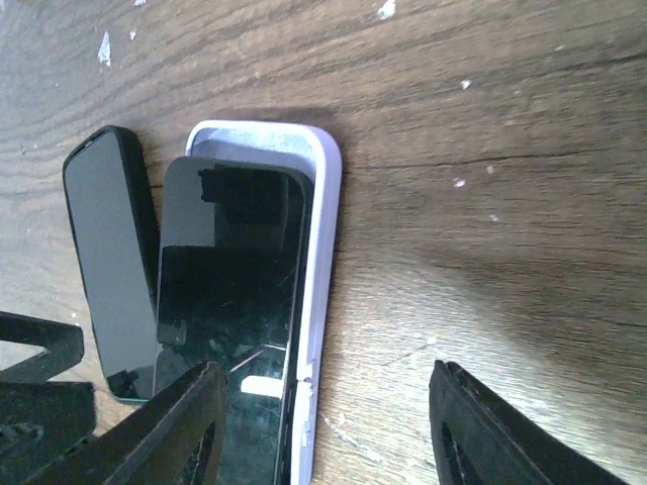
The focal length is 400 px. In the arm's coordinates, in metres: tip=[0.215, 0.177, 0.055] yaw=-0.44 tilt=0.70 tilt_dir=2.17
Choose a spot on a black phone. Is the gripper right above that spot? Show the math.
Black phone: pixel (235, 217)
Where the gripper would land: (405, 336)
Gap right in the picture ≈ -0.062 m
Gap up in the picture ≈ 0.038 m
Picture right, in the arm's axes = (cos(yaw), sin(yaw)) = (cos(-0.44), sin(-0.44)) = (0.905, -0.426)
Picture up, in the arm's axes = (-sin(yaw), cos(yaw)) = (0.426, 0.905)
Move = gap right × picture right + gap up × picture up = -0.062 × (0.905, -0.426) + 0.038 × (0.426, 0.905) = (-0.040, 0.061) m
New position = tip + move = (0.215, 0.177) + (-0.040, 0.061) = (0.175, 0.238) m
Length of the move = √((-0.040)² + 0.061²) = 0.073 m
Lined up (within 0.02 m)? 0.073 ≥ 0.02, so no
